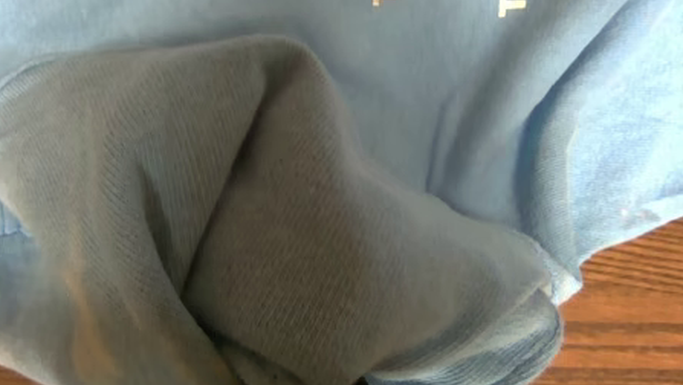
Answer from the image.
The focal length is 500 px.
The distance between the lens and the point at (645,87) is 6.4 inches.
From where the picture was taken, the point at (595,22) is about 6.1 inches away.
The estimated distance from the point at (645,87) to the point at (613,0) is 1.2 inches.
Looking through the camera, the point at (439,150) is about 6.7 inches away.
